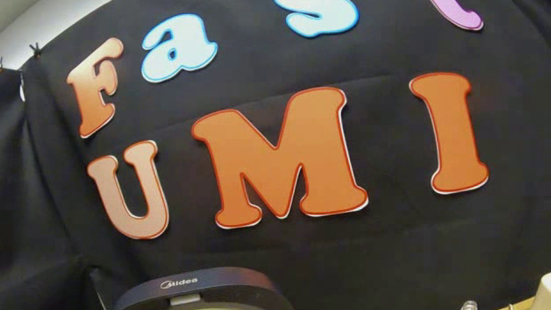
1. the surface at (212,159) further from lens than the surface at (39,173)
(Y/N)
N
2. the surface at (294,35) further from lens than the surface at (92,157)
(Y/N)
N
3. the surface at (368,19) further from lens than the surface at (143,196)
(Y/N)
N
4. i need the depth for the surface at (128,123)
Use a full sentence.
The surface at (128,123) has a depth from the camera of 75.9 centimeters.
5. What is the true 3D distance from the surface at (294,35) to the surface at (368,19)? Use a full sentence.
Measured point to point, the surface at (294,35) and the surface at (368,19) are 20.0 centimeters apart.
